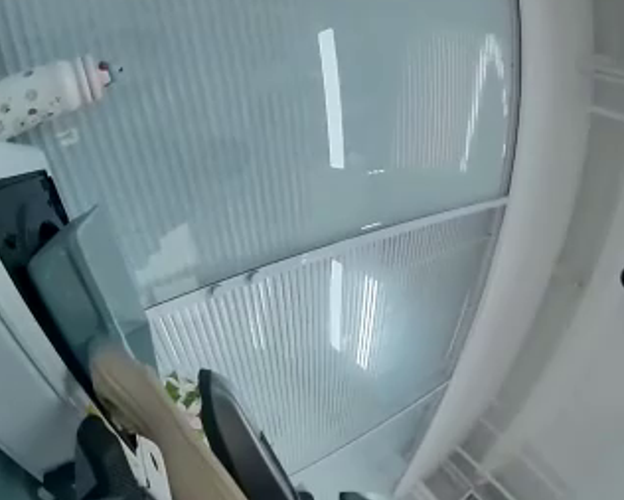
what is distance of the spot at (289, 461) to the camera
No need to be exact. Around 110 centimeters.
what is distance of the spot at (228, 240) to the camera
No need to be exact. Around 66 centimeters.
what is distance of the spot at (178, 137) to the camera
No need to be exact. Around 55 centimeters.
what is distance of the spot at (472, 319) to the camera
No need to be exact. Around 155 centimeters.
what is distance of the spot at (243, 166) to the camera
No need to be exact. Around 63 centimeters.
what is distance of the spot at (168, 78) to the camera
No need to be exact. Around 50 centimeters.
